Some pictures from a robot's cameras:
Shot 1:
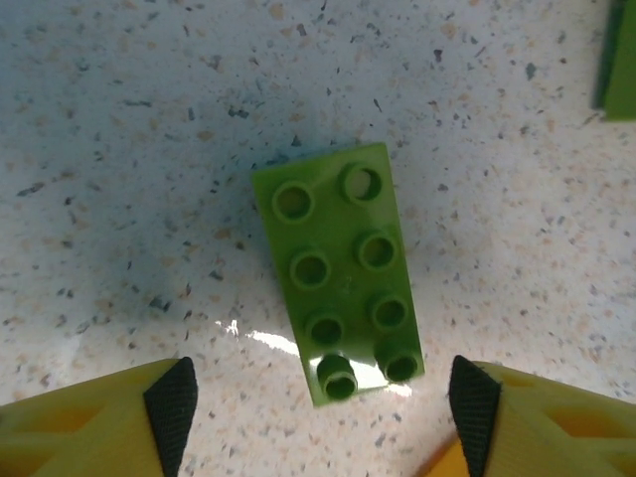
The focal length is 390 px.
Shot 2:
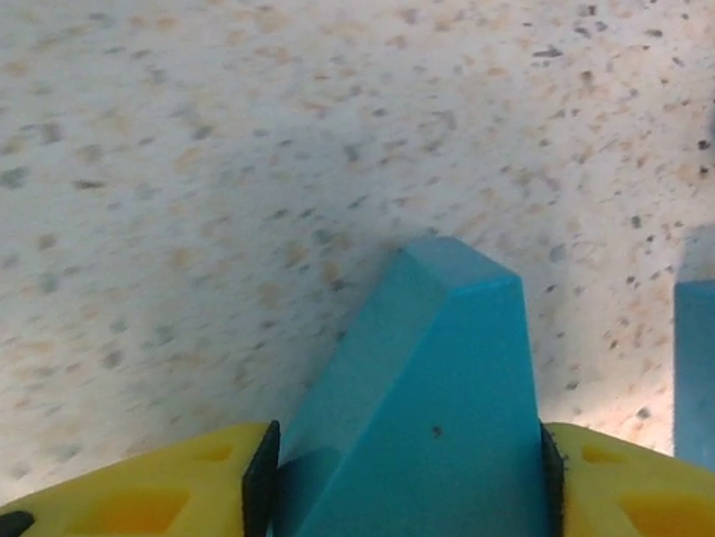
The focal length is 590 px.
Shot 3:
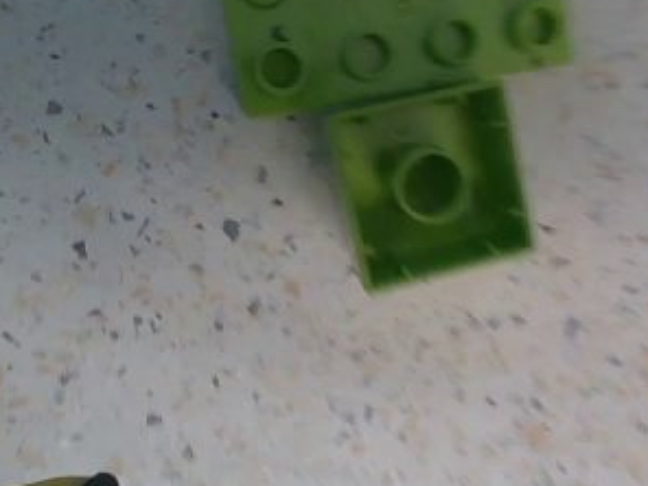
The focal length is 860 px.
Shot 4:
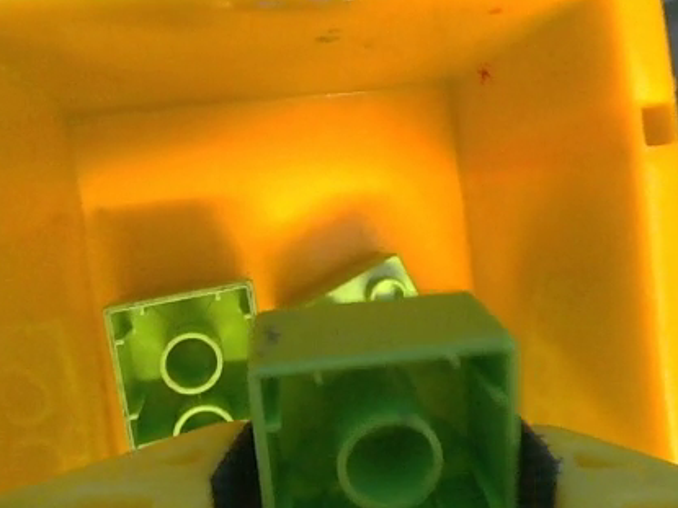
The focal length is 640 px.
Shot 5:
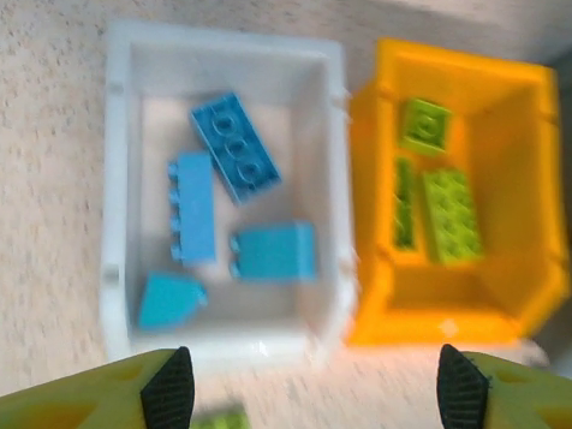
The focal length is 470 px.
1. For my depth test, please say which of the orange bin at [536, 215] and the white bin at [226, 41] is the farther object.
the orange bin
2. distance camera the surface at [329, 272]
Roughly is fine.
245 mm
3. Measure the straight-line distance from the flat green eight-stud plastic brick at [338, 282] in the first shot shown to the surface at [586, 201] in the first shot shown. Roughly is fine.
86 mm
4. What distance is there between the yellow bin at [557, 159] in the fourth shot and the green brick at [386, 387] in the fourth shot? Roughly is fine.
63 mm
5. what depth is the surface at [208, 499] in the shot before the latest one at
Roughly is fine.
69 mm
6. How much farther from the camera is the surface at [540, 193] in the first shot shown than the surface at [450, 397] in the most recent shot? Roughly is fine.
28 mm
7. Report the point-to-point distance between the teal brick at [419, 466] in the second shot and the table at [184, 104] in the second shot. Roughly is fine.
70 mm
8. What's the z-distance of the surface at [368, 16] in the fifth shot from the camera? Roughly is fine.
349 mm
